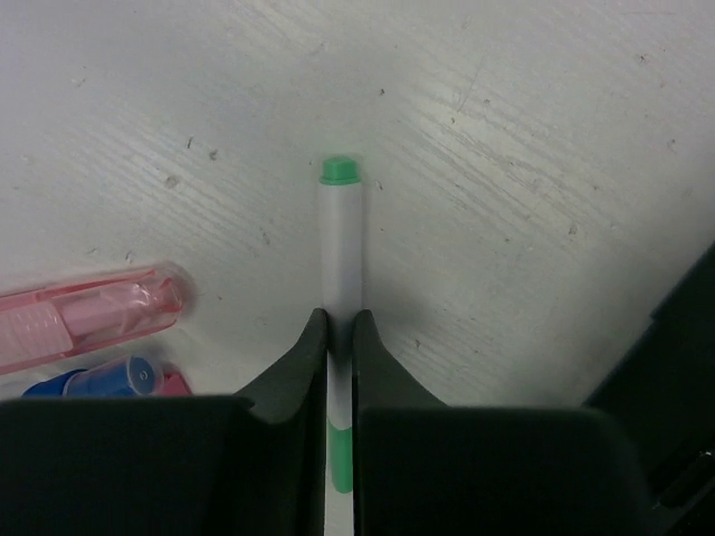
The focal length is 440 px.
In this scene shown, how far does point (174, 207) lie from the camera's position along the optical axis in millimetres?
140

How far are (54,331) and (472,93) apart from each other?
152 mm

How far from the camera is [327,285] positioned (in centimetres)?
14.5

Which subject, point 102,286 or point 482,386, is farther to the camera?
point 482,386

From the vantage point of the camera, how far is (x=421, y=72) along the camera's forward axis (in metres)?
0.127

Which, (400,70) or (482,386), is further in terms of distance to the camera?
(482,386)

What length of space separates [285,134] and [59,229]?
0.082 meters

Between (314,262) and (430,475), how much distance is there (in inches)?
4.61

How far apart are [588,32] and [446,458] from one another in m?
0.136

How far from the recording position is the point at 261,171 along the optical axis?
0.446 feet

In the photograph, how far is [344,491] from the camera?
0.174 meters

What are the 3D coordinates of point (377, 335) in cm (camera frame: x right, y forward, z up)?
(0.4, 12.4, -1.8)

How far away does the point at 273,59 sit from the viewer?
0.126 metres

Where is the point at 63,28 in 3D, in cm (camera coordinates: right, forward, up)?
(-8.6, 12.4, 7.0)

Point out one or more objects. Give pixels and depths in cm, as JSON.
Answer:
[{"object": "green-capped pen", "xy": [341, 230], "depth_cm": 13.7}]

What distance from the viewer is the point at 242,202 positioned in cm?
13.9

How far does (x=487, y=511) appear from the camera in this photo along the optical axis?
0.029 meters
